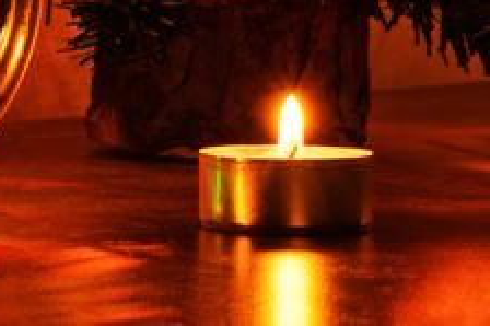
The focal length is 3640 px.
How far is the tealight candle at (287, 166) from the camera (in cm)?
82.6
